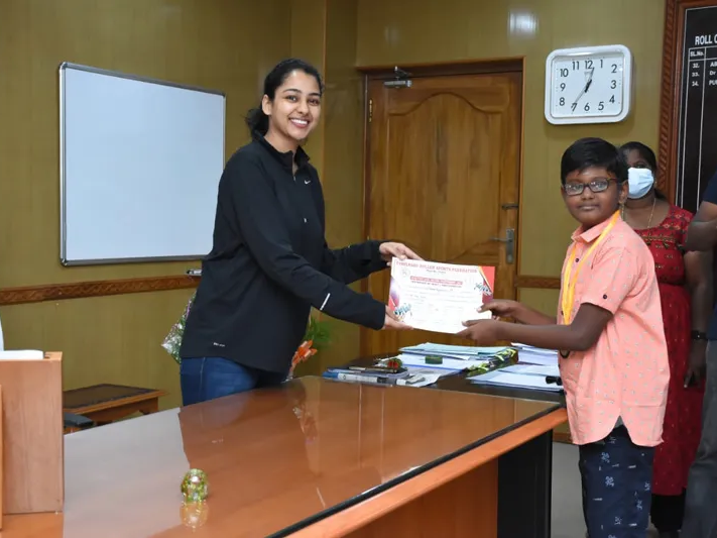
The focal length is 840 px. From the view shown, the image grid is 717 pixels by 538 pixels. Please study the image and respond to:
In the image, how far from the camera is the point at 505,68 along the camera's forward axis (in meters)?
5.16

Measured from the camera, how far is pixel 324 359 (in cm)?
554

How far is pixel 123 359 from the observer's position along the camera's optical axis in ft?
13.9

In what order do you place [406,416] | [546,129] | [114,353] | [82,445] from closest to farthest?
[82,445], [406,416], [114,353], [546,129]

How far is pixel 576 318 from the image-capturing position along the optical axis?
6.58 feet

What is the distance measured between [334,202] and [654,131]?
197cm

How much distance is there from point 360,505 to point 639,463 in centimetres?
95

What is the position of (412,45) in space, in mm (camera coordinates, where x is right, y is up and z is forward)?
(346, 1418, 5376)

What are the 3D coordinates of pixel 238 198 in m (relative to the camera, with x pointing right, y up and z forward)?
(-0.31, 0.18, 2.16)

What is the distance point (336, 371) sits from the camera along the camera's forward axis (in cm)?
256

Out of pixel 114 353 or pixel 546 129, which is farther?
pixel 546 129

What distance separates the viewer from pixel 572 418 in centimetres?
206

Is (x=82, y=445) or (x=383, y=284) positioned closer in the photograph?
(x=82, y=445)

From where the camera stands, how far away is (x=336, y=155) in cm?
543

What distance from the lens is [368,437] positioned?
176cm

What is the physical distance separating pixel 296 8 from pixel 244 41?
56cm

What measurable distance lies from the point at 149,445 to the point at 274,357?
1.91 feet

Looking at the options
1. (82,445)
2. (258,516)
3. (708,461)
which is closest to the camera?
(258,516)

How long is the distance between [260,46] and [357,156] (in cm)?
97

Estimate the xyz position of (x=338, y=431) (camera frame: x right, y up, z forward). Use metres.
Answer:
(-0.04, -0.35, 1.81)

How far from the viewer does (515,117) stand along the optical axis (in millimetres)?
5138

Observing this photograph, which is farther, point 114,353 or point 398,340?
point 398,340

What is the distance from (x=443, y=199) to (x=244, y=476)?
4062 millimetres
